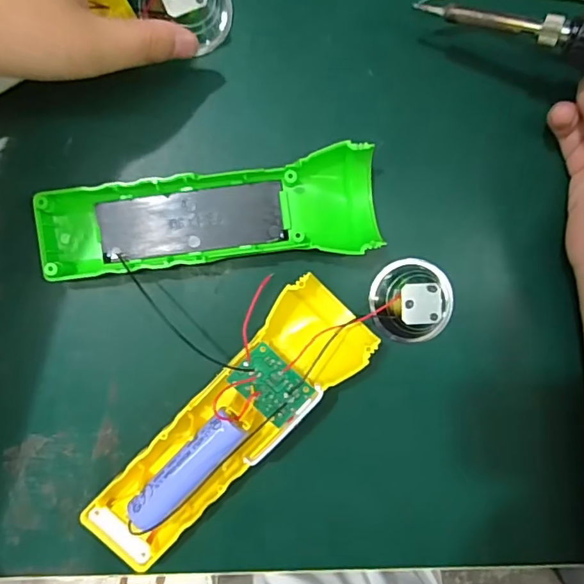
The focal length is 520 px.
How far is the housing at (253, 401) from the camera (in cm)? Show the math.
Opposite edges: (344, 304), (113, 554)
Actual size ~ 16.6 cm
Apparent size = sqrt((344 - 113)**2 + (554 - 304)**2) = 340 px
Depth = focal length * actual size / apparent size = 520 * 16.6 / 340 = 25.4 cm
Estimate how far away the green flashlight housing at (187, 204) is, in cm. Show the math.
Opposite edges: (35, 228), (373, 197)
Actual size ~ 16.8 cm
Apparent size = sqrt((373 - 35)**2 + (228 - 197)**2) = 339 px
Depth = focal length * actual size / apparent size = 520 * 16.8 / 339 = 25.8 cm
